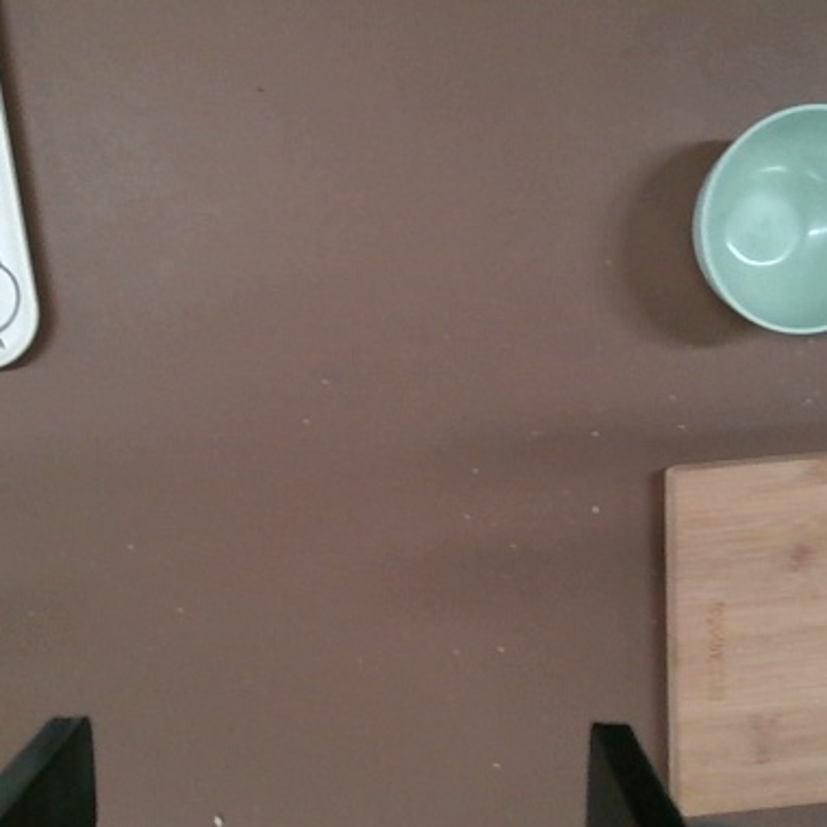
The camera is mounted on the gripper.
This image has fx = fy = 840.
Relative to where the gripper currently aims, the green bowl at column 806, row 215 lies 248 millimetres to the right and 150 millimetres up.
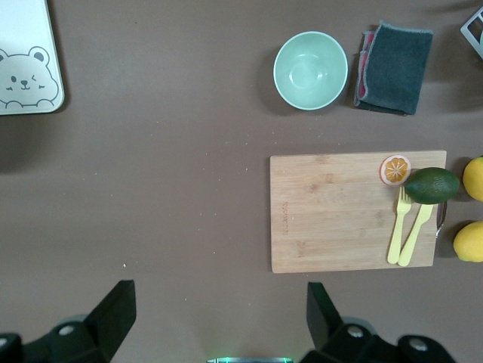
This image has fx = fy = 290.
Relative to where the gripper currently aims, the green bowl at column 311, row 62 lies 131 millimetres to the right and 226 millimetres up.
